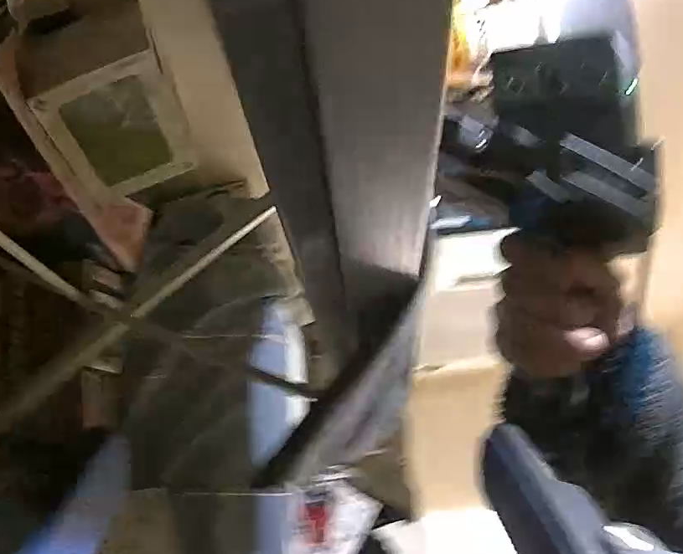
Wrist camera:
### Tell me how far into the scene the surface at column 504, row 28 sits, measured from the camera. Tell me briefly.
Maybe 57.8 cm.

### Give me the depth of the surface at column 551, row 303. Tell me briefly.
About 26.4 cm from the camera.

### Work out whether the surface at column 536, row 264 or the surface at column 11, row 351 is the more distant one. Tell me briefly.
the surface at column 11, row 351

